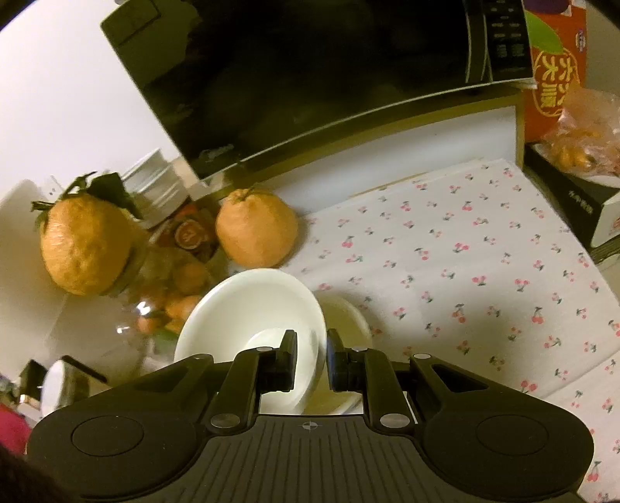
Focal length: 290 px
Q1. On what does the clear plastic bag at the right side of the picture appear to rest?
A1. The clear plastic bag appears to rest on a black and white box.

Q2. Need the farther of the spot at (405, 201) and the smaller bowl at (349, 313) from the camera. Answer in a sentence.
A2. My answer is the spot at (405, 201).

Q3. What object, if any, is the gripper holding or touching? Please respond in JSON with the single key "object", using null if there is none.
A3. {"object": "white bowl"}

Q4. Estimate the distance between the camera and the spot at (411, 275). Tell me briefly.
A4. 26.5 centimeters or so.

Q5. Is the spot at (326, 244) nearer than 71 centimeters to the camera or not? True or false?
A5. true

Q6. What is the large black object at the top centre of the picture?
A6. It is a microwave oven.

